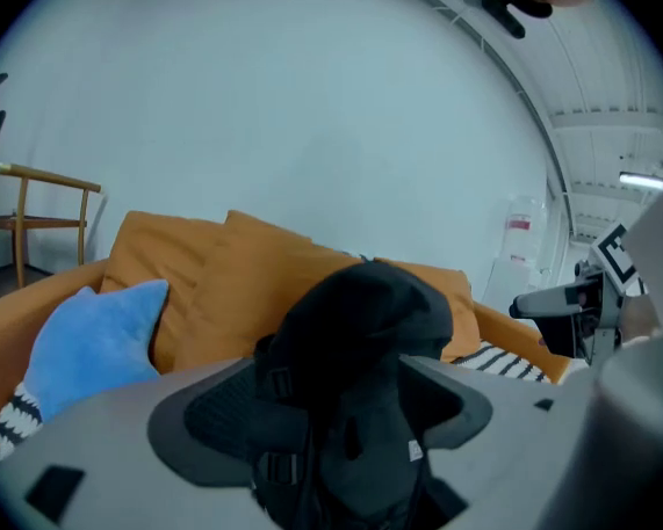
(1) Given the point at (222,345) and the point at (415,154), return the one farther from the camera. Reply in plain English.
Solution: The point at (415,154) is more distant.
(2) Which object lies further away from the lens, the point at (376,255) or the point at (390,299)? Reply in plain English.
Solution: The point at (376,255), by depth.
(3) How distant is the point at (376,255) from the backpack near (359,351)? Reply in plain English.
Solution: Just about 53 cm.
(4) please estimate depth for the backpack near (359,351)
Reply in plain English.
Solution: I'd say 17 cm.
